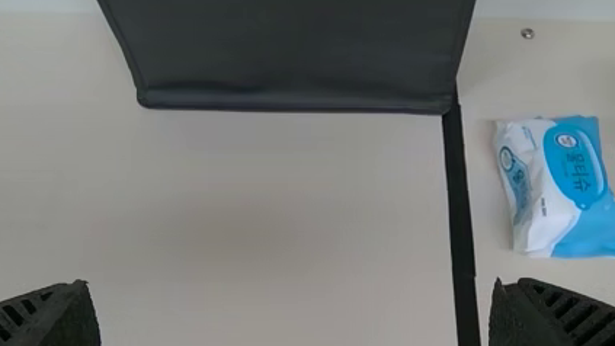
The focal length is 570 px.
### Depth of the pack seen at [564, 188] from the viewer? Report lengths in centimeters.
about 44.1 cm

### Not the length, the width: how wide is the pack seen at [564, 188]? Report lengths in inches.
about 3.2 in

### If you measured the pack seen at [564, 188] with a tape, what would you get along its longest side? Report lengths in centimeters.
about 12.1 cm

